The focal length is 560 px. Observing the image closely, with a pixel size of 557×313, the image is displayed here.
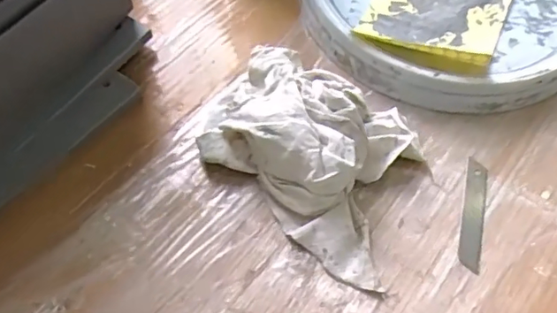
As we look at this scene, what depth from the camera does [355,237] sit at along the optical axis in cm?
44.0

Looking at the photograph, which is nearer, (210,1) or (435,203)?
(435,203)

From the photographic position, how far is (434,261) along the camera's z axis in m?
0.437

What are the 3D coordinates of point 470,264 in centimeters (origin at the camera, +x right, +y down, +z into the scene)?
(14.9, 8.4, 43.7)

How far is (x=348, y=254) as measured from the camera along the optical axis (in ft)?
1.418

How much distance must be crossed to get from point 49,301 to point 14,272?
0.038 metres

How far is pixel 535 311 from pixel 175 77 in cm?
36.1

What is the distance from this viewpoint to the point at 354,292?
0.424m

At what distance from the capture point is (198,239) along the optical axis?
1.452 ft

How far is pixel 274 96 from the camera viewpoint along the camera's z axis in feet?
1.474

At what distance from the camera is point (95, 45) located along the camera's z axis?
1.635 ft

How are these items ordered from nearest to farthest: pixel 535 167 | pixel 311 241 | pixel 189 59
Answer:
pixel 311 241 → pixel 535 167 → pixel 189 59

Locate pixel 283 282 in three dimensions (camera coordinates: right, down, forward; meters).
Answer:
(0.004, 0.096, 0.427)

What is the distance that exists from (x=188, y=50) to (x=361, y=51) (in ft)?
0.545

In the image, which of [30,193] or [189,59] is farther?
[189,59]

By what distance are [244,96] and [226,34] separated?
111mm

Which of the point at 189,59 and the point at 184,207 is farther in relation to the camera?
the point at 189,59

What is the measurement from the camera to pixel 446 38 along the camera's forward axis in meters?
0.533

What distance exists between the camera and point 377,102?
524 mm

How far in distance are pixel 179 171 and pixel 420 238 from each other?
0.205m

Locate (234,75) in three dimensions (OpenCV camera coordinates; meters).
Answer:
(-0.041, -0.076, 0.531)

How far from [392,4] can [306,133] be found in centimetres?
21.0

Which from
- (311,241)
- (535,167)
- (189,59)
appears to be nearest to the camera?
(311,241)
